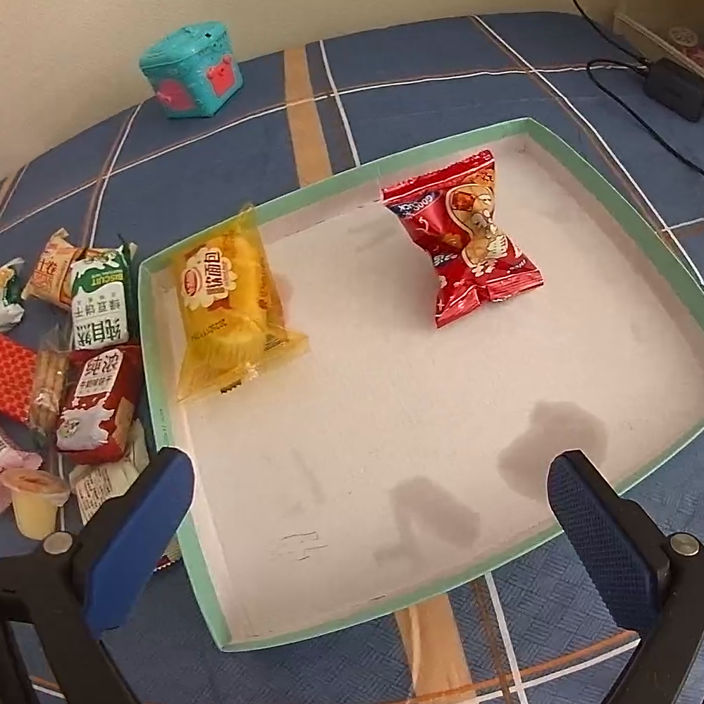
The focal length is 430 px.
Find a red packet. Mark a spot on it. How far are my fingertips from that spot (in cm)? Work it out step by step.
Where the fingertips would meet: pixel (371, 442), depth ≈ 12.9 cm
Red packet: pixel (443, 208), depth ≈ 20.5 cm
Ahead = object depth − fingertip depth = 20.5 − 12.9 = 7.6 cm
Right of the fingertips ≈ 3.6 cm
Down from the fingertips ≈ -9.3 cm
Distance = √(ahead² + right² + down²) = √(7.6² + 3.6² + (-9.3)²) = 12.5 cm
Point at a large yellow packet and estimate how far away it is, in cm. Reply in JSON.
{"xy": [232, 313], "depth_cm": 19.9}
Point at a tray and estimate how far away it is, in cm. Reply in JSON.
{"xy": [377, 472], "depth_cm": 19.7}
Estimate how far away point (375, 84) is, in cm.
35.8
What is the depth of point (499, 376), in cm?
21.2
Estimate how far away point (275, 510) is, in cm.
19.4
